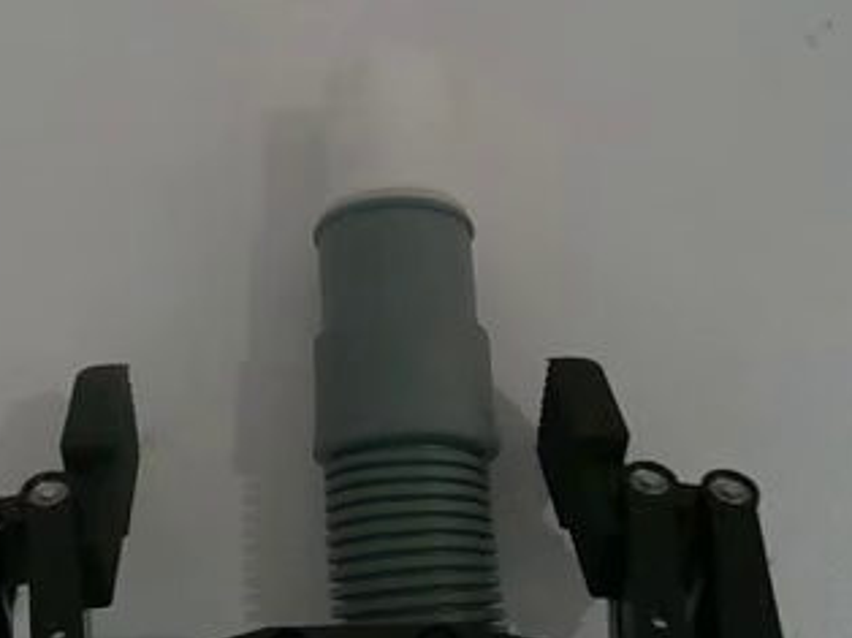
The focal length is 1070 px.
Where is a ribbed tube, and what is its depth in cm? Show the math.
Location: (408, 506)
Edge pixels: (328, 542), (491, 532)
Size in pixels = √((491 - 328)² + (542 - 532)²) = 163 px
Physical size ≈ 2.3 cm
Depth = focal length · physical size / size in pixels = 1070 · 2.3 / 163 = 15.1 cm
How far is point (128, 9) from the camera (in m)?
0.21
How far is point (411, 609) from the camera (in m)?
0.15
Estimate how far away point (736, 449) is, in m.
0.17
